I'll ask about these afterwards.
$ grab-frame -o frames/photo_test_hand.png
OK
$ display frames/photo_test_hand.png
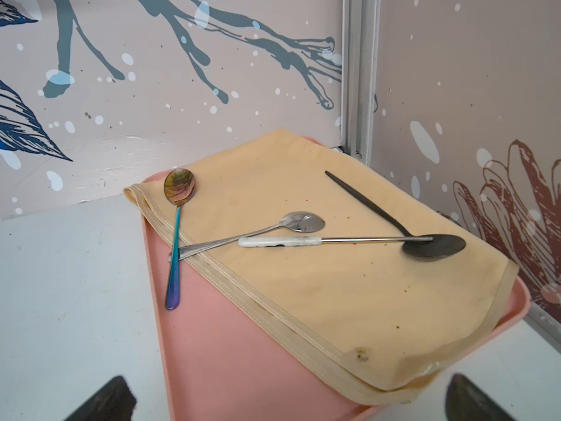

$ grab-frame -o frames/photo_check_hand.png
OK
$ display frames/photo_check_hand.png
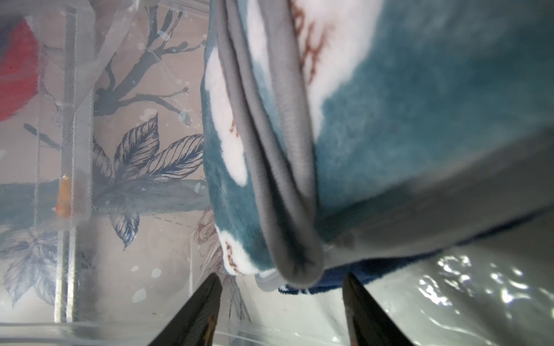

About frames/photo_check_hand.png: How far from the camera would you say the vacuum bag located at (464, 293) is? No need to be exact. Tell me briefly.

8 centimetres.

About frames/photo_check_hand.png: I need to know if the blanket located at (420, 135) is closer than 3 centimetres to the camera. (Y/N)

N

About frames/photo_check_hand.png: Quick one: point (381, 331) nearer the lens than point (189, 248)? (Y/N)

Y

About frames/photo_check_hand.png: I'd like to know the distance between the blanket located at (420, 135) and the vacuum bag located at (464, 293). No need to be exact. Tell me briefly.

Around 9 centimetres.

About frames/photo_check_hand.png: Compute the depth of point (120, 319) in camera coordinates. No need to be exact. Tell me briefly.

The camera is 49 centimetres from point (120, 319).

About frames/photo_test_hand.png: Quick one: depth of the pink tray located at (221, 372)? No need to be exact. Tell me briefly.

Roughly 22 centimetres from the viewpoint.

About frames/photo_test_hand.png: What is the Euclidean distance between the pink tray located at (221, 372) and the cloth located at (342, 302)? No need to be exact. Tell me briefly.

Somewhere around 11 centimetres.

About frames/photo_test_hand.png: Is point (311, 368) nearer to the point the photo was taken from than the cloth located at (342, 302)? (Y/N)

Y

